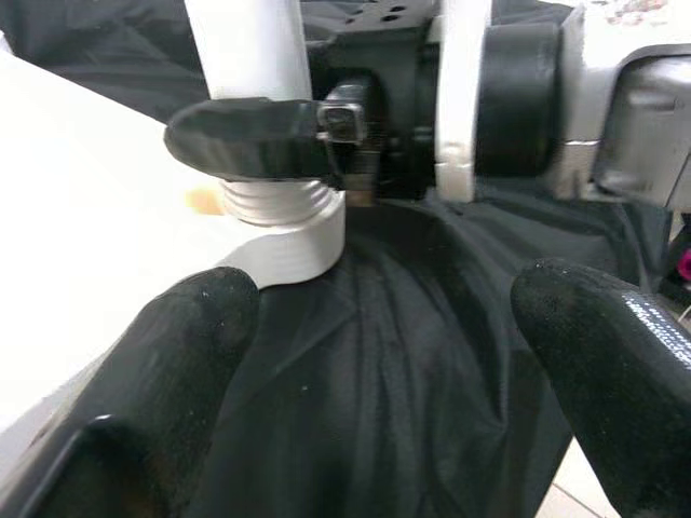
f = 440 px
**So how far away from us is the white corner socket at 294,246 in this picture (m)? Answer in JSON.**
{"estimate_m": 0.192}

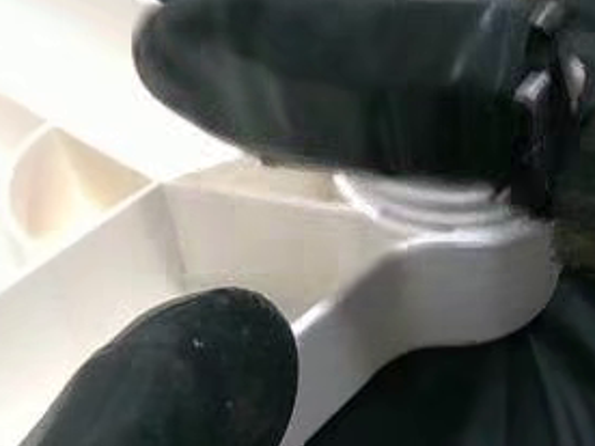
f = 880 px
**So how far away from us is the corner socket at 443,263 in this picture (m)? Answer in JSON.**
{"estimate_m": 0.175}

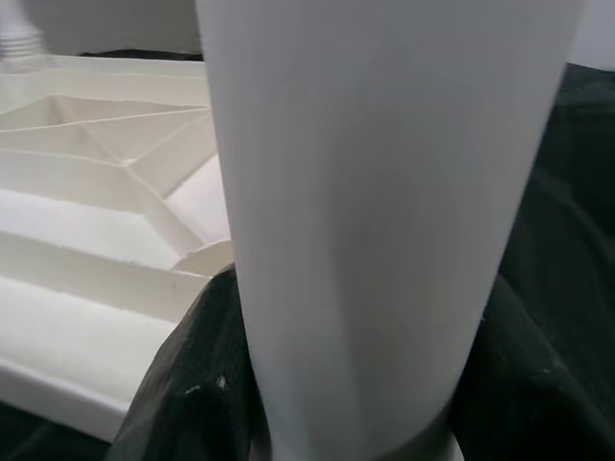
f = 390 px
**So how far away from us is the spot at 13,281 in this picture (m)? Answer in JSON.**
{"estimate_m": 0.188}

